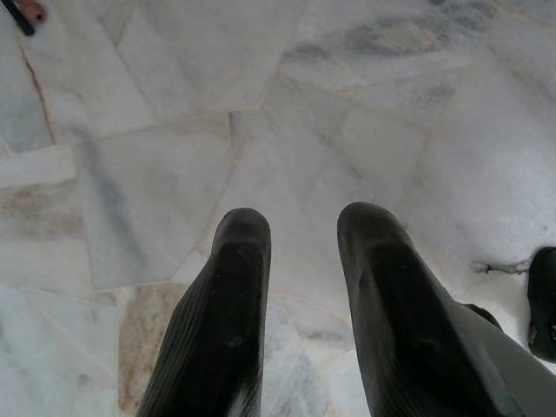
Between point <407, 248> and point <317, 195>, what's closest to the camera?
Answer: Point <407, 248>.
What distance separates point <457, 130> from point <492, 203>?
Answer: Approximately 145mm.
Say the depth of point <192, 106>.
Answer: Approximately 710mm.
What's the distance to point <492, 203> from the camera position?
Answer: Approximately 628mm.
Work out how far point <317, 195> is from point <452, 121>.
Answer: Approximately 278mm.
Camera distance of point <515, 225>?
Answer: Approximately 622mm.
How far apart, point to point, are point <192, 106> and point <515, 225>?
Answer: Approximately 644mm.
